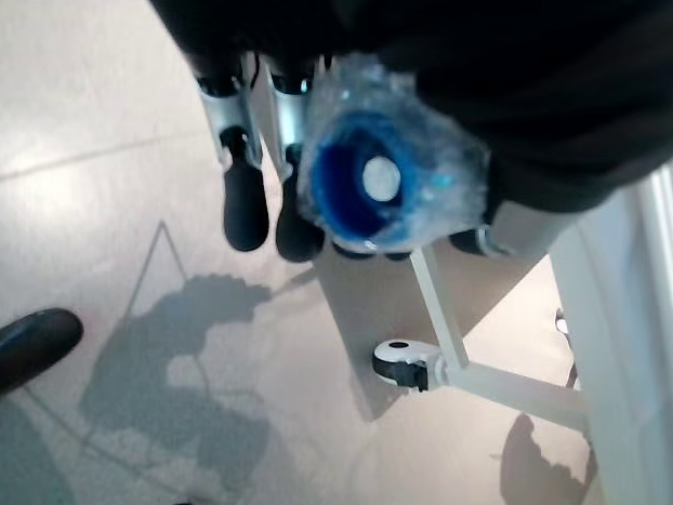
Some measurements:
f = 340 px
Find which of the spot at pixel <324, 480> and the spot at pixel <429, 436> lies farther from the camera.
The spot at pixel <429, 436>, by depth.
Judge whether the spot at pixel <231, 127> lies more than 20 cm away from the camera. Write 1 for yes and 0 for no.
0
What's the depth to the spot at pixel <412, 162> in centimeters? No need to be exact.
I'd estimate 8 cm.
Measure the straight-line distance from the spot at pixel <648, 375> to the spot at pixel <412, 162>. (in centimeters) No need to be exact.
About 27 cm apart.
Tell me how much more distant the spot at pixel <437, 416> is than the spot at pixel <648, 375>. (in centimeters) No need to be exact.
Estimated 61 cm.
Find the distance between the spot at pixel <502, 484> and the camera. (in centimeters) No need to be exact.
Close to 97 cm.
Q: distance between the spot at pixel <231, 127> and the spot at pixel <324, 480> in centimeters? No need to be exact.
That's roughly 72 cm.
